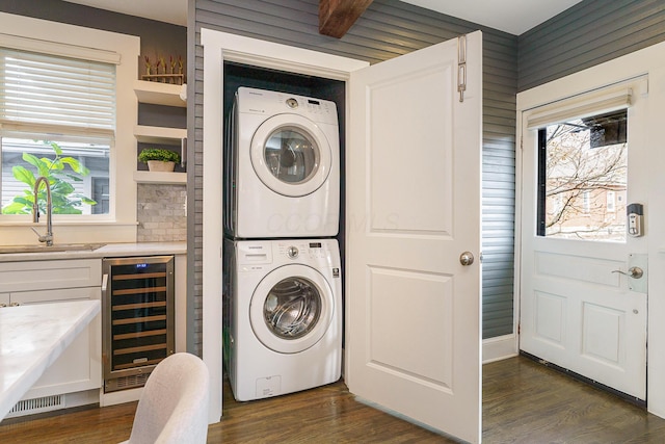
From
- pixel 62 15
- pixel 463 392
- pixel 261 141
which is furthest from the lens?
pixel 62 15

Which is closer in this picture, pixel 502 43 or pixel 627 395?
pixel 627 395

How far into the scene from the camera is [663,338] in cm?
206

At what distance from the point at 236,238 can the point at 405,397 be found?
4.48 feet

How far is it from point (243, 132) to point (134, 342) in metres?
1.45

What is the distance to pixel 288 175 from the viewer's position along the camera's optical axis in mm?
2369

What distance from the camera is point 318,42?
224 centimetres

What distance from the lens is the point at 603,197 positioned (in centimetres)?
243

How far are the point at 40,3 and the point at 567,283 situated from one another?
438 cm

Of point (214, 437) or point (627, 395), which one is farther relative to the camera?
point (627, 395)

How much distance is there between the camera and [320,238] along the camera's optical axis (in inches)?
95.1

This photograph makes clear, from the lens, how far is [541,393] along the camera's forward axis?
2348 millimetres

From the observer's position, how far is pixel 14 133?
8.62ft

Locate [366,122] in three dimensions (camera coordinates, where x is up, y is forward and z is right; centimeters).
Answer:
(62, 222, 21)

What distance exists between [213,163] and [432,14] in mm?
1934

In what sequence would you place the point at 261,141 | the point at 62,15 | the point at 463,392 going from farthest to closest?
the point at 62,15
the point at 261,141
the point at 463,392

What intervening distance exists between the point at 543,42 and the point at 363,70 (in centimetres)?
162

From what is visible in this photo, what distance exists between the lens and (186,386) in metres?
0.61

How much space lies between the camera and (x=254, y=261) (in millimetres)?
2178

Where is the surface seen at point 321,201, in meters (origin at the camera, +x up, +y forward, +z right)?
(0.14, 2.36, -0.07)

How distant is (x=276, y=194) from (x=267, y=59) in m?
0.80

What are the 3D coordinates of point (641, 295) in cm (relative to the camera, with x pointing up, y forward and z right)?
(-45, 218, 188)
